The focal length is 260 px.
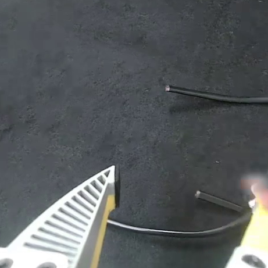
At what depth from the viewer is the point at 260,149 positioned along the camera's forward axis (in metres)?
0.18

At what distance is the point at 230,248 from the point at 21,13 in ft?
0.85

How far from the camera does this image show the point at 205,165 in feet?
0.59

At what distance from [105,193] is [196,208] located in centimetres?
8.5

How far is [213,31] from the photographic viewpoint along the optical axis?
0.22 metres

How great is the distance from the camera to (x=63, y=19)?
0.784 feet

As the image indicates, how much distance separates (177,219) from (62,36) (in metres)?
0.18

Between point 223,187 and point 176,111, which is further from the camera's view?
point 176,111

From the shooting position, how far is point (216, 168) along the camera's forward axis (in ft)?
0.59

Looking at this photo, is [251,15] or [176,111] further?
[251,15]

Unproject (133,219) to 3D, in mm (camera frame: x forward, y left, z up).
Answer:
(172, 1, -56)

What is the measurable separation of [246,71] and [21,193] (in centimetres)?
18.8

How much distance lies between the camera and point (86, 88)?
8.30 inches

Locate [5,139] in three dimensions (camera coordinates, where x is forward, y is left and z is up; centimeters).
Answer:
(20.1, 9.8, -0.4)

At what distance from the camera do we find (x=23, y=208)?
0.593ft

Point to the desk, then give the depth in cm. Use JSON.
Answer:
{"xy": [40, 69], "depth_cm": 22.1}

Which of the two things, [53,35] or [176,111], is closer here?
[176,111]

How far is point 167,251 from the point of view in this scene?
0.16m
